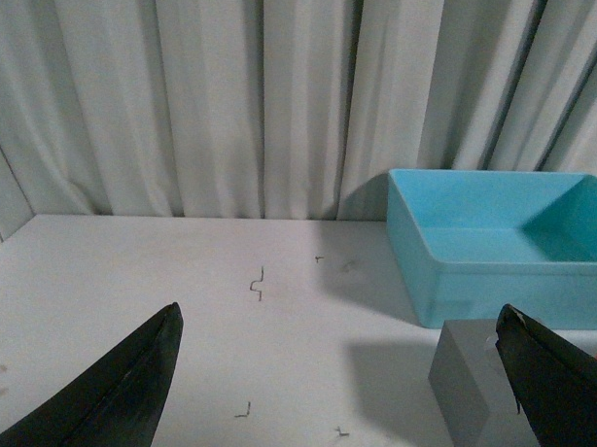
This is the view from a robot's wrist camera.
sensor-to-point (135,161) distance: 59 cm
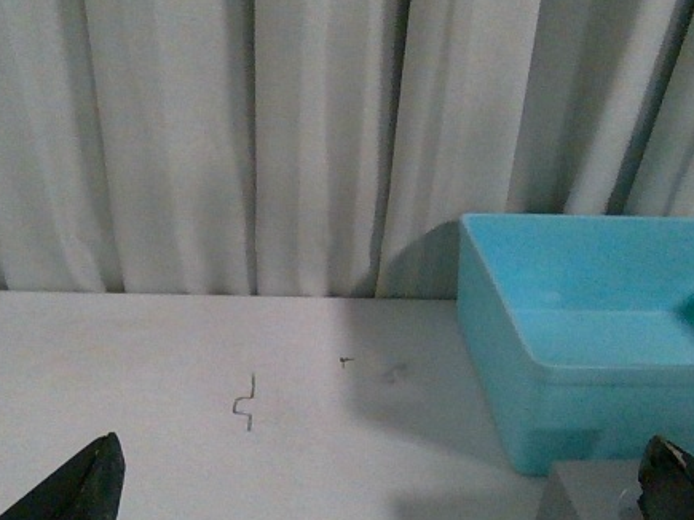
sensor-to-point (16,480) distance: 42 cm
